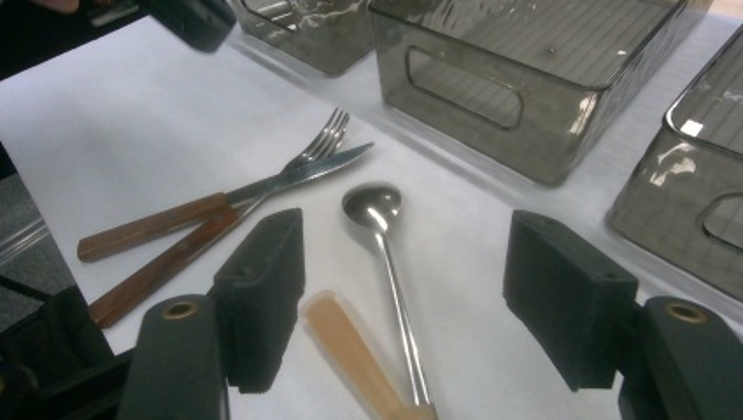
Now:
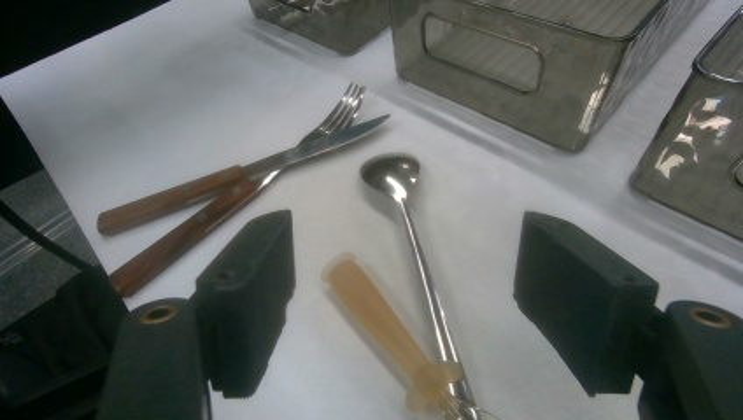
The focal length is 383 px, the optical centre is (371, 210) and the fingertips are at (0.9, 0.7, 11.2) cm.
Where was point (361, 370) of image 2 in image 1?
[337, 409]
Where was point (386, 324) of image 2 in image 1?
[361, 366]
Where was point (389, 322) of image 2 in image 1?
[364, 364]
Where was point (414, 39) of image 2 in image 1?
[398, 67]
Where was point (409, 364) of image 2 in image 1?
[382, 408]
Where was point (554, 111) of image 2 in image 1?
[534, 146]
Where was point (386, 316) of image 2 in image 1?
[362, 357]
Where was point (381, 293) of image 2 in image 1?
[357, 332]
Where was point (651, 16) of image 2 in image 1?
[627, 64]
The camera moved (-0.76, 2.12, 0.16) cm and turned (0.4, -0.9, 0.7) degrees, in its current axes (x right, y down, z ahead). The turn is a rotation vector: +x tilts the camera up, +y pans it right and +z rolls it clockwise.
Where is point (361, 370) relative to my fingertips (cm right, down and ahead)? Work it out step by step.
In image 1: (337, 409)
Lens distortion: small
Corrected for the turn = (337, 409) rotated by (-0.4, 0.9, -0.7) degrees = (345, 413)
Disparity in y = 413 − 370 = 43 px
Pixels from centre = 413 − 210 = 203 px
Depth = (focal length × move down − pixels from centre × move ahead) / disparity = (383 × 2.12 − 203 × 0.16) / 43 = (811.96 − 32.48) / 43 = 779.48 / 43 = 18.1 cm
Right of the camera = (x − centre x) × depth / focal length = (361 − 371) × 18.1 / 383 = -0.5 cm
Down from the camera = (y − centre y) × depth / focal length = (370 − 210) × 18.1 / 383 = 7.6 cm
Offset = (right, down, depth) − fingertips = (-0.5, 7.6, 18.1) − (0.9, 0.7, 11.2) = (-1.4, 6.9, 6.9) cm
Would closing now pinch that exact spot? no
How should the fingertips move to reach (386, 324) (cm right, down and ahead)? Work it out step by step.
In image 1: (361, 366)
Lens distortion: small
Corrected for the turn = (361, 366) rotated by (-0.4, 0.9, -0.7) degrees = (369, 369)
Disparity in y = 369 − 324 = 45 px
Pixels from centre = 369 − 210 = 159 px
Depth = (focal length × move down − pixels from centre × move ahead) / disparity = (383 × 2.12 − 159 × 0.16) / 45 = (811.96 − 25.44) / 45 = 786.52 / 45 = 17.5 cm
Right of the camera = (x − centre x) × depth / focal length = (386 − 371) × 17.5 / 383 = 0.7 cm
Down from the camera = (y − centre y) × depth / focal length = (324 − 210) × 17.5 / 383 = 5.2 cm
Offset = (right, down, depth) − fingertips = (0.7, 5.2, 17.5) − (0.9, 0.7, 11.2) = (-0.2, 4.5, 6.3) cm
Would closing now pinch that exact spot? no
